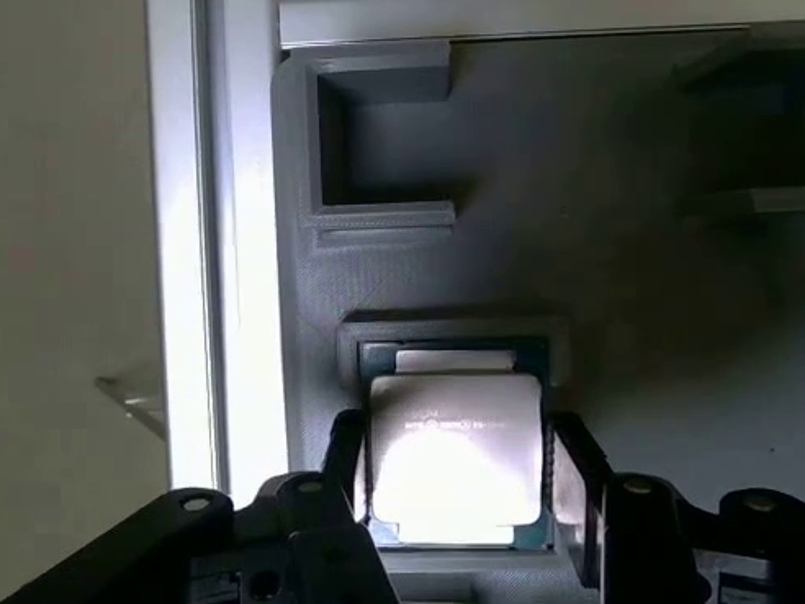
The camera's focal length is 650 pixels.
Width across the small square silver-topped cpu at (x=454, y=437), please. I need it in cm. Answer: 4.1 centimetres.
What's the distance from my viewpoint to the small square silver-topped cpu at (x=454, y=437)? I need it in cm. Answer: 15.6 centimetres.
